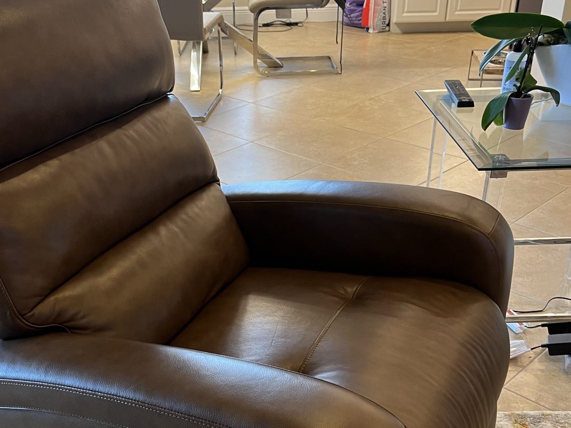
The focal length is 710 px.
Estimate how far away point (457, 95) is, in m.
2.133
